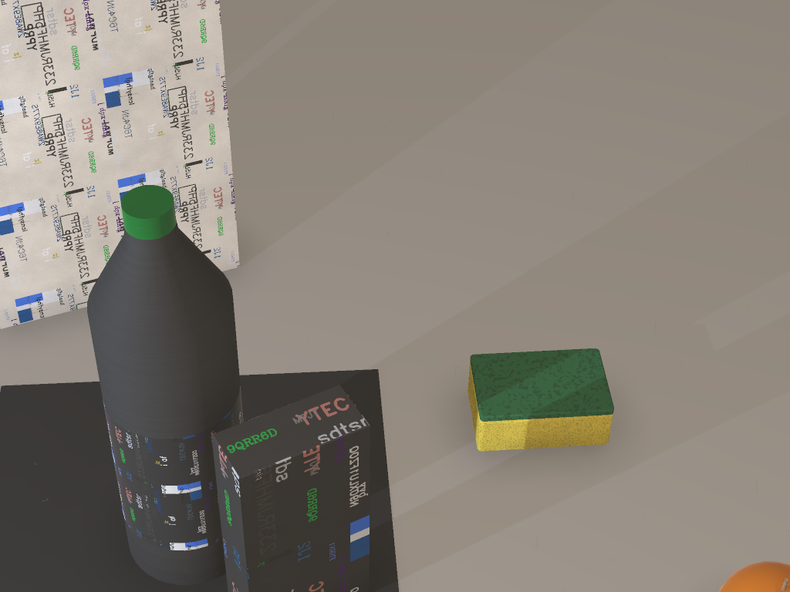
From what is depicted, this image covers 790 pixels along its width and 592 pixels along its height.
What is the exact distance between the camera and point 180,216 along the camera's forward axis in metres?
1.198

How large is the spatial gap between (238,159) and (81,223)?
23.9cm

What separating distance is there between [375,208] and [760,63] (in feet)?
1.484

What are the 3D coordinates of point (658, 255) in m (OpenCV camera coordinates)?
(0.229, -0.035, 1.282)

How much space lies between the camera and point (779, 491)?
43.11 inches

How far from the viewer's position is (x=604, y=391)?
1110mm

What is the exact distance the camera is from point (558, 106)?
4.709ft

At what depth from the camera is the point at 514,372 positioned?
112.2cm

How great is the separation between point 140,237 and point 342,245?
0.454m

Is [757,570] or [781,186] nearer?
[757,570]

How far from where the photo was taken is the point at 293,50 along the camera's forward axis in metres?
1.497

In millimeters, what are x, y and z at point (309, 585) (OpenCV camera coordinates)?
(-56, 192, 978)

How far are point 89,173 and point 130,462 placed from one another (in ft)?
0.930

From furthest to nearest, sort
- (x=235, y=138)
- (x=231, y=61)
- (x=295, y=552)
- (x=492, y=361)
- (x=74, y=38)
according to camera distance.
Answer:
(x=231, y=61) → (x=235, y=138) → (x=492, y=361) → (x=74, y=38) → (x=295, y=552)

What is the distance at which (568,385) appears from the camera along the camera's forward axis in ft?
3.651

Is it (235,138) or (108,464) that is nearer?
(108,464)

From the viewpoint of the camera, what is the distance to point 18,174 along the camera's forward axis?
1.110 meters
